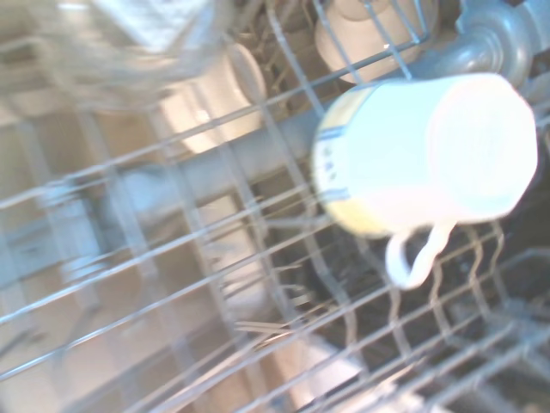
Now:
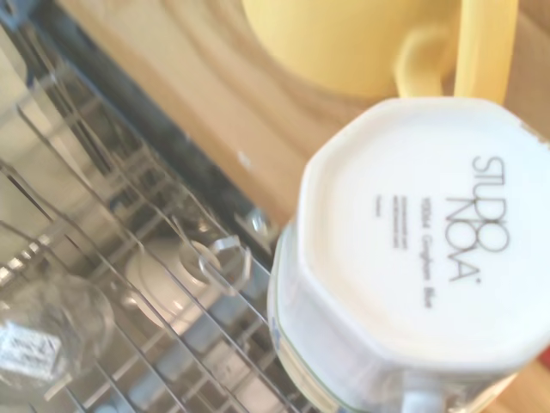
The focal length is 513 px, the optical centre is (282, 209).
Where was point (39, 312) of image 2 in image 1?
out of view
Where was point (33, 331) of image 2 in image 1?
out of view
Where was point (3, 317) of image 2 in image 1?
out of view
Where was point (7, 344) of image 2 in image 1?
out of view
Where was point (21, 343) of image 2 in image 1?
out of view
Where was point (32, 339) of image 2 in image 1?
out of view
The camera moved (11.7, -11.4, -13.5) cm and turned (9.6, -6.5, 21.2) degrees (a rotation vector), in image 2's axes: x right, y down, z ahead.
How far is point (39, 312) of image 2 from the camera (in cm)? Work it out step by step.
Match in image 1: out of view, so can't triangulate
Depth ≈ 33.9 cm
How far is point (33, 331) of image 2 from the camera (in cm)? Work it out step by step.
Match in image 1: out of view, so can't triangulate
Depth ≈ 33.4 cm
